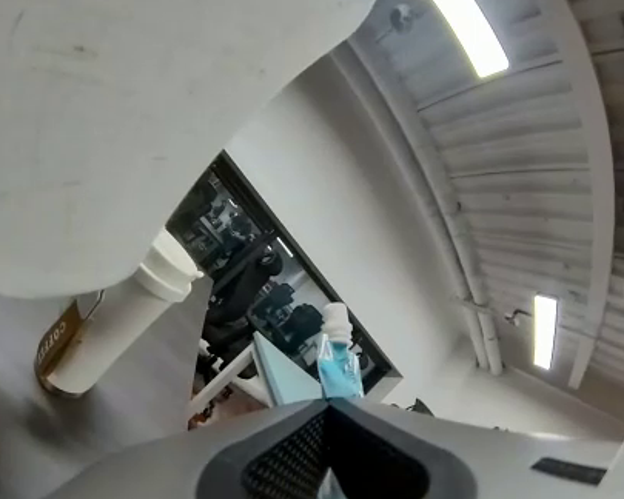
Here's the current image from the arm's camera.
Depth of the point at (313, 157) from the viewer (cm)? 208.2
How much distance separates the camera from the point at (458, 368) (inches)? 116.1
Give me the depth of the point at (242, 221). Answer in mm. 2219
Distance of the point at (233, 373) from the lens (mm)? 990
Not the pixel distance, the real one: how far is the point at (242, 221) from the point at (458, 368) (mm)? 3721
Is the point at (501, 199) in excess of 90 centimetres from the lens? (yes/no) Yes
